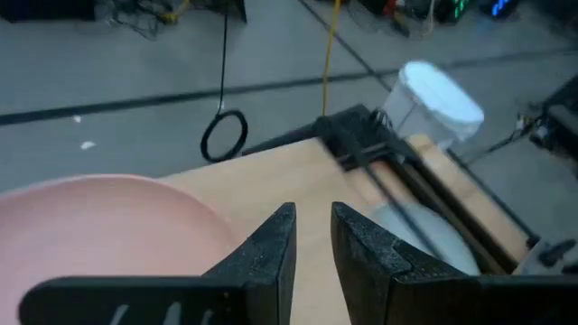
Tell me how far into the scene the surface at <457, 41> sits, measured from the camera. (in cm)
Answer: 286.8cm
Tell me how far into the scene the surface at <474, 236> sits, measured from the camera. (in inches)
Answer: 18.8in
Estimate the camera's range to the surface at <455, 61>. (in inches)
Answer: 103.3in
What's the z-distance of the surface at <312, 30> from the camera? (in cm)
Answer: 227.9cm
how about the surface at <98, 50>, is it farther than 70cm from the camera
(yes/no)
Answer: yes
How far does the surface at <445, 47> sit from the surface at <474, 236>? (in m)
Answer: 2.861m
